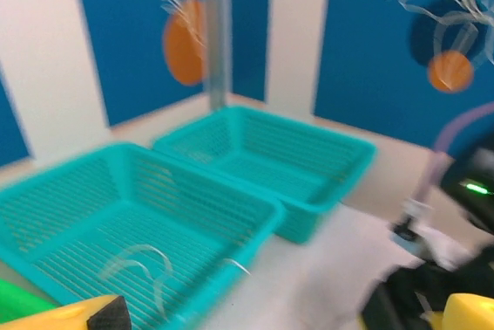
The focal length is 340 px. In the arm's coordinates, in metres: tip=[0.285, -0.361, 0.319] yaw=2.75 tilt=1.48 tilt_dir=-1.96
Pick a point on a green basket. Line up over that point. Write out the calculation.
Green basket: at (18, 305)
Spot straight below the gripper: below the image
Gap right in the image ≈ -0.243 m
Gap up in the image ≈ 0.155 m
Image right, in the arm's axes = (cos(yaw), sin(yaw)) = (cos(2.75), sin(2.75)) = (-0.924, 0.382)
Image up, in the arm's axes = (-sin(yaw), cos(yaw)) = (-0.382, -0.924)
Move = gap right × image right + gap up × image up = -0.243 × (-0.924, 0.382) + 0.155 × (-0.382, -0.924) = (0.165, -0.236) m
Target = tip + move = (0.285, -0.361) + (0.165, -0.236) = (0.450, -0.597) m
Length of the move = √(0.165² + (-0.236)²) = 0.288 m
Lined up already (within 0.02 m)? 0.288 ≥ 0.02, so no
